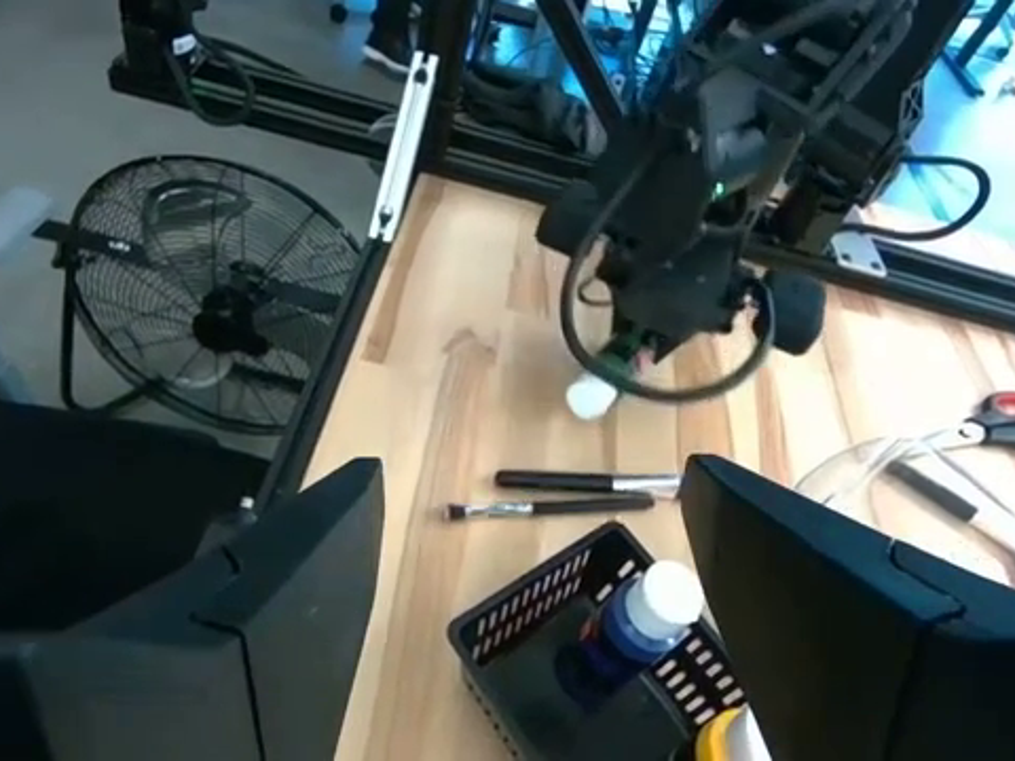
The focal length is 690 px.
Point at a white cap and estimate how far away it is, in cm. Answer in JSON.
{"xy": [665, 601], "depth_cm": 28.0}
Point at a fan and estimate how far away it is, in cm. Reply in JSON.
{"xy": [208, 261], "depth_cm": 111.2}
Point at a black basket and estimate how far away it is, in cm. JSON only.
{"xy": [510, 635], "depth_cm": 34.6}
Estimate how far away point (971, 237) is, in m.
0.76
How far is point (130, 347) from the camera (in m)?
1.24
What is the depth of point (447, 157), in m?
0.62
